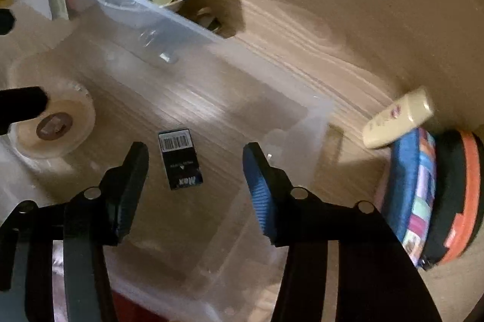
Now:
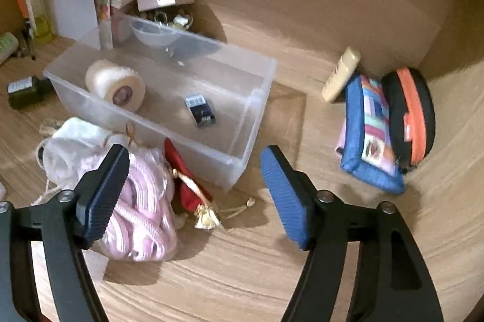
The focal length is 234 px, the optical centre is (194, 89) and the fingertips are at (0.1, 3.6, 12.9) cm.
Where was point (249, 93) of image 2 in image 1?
[267, 130]
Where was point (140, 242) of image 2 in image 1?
out of view
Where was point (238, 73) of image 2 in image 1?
[254, 88]
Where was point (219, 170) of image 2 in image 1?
[183, 309]
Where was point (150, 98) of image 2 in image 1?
[104, 121]
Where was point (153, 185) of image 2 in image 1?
out of view
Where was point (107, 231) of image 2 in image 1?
out of view
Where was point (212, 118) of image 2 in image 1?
[197, 179]
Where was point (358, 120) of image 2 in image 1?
[406, 205]
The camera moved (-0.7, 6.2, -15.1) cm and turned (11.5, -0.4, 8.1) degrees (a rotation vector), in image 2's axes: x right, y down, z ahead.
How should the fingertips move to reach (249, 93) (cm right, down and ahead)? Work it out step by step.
In image 1: (267, 130)
Lens distortion: small
Without the rotation = (267, 130) rotated by (-11.5, 0.4, -8.1) degrees = (282, 169)
Parallax in y = 169 - 93 = 76 px
Pixels from centre = 169 - 89 = 80 px
Depth = (focal length * move down - pixels from centre * move ahead) / parallax = (234 * 6.2 - 80 * (-15.1)) / 76 = (1450.8 - (-1208)) / 76 = 2658.8 / 76 = 35.0 cm
Right of the camera = (x - centre x) * depth / focal length = (249 - 194) * 35.0 / 234 = 8.2 cm
Down from the camera = (y - centre y) * depth / focal length = (93 - 89) * 35.0 / 234 = 0.6 cm
From the fingertips = (right, down, depth) - fingertips = (8.2, 0.6, 35.0) - (0.1, 3.6, 12.9) = (8.1, -3.0, 22.1) cm
Between the fingers? no
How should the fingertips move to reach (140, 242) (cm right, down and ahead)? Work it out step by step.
In image 1: out of view, so can't triangulate
Depth by eye: about 16.9 cm
Right of the camera: about -4.7 cm
Down from the camera: about 13.4 cm
From the fingertips = (right, down, depth) - fingertips = (-4.7, 13.4, 16.9) - (0.1, 3.6, 12.9) = (-4.8, 9.8, 4.0) cm
Between the fingers? no
